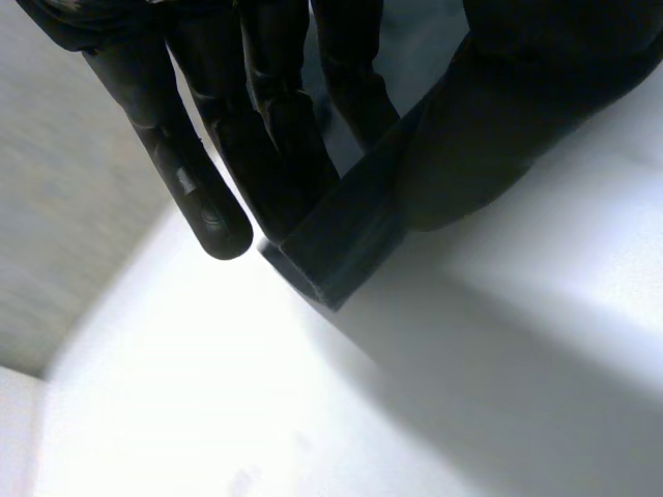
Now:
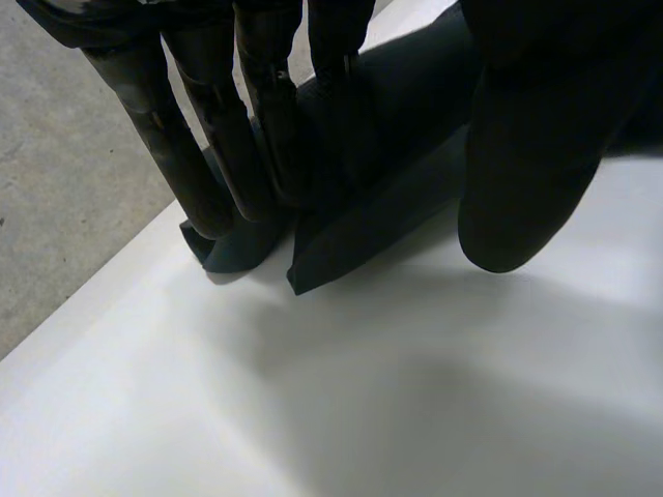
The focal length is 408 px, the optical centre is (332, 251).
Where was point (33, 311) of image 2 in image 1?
[146, 231]
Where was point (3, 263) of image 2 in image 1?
[125, 203]
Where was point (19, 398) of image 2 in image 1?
[153, 278]
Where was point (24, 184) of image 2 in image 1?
[128, 153]
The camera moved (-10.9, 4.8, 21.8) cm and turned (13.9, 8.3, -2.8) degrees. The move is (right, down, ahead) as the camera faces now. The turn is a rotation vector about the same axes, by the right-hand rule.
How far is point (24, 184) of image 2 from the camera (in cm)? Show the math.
In image 1: (128, 153)
Lens distortion: small
Corrected for the turn = (128, 153) rotated by (-13.9, -8.3, 2.8) degrees = (59, 238)
Disparity in y = 238 − 184 = 54 px
Pixels from centre = 238 − 251 = -13 px
Depth = (focal length × move down − pixels from centre × move ahead) / disparity = (408 × 4.8 − (-13) × 21.8) / 54 = (1958.4 − (-283.4)) / 54 = 2241.8 / 54 = 41.5 cm
